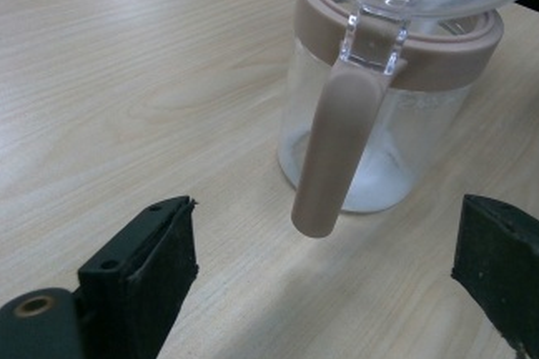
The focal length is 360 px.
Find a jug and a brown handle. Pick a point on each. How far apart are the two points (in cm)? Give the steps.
Jug: at (390, 63), depth ≈ 10.4 cm
Brown handle: at (355, 88), depth ≈ 10.1 cm
Offset in the image plane ≈ 1.3 cm
Depth offset = 10.4 − 10.1 = 0.3 cm
Distance = √(offset in the image plane² + depth offset²) = √(1.3² + 0.3²) = 1.3 cm
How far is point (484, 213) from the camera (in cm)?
8.5
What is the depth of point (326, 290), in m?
0.155
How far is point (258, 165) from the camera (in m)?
0.197
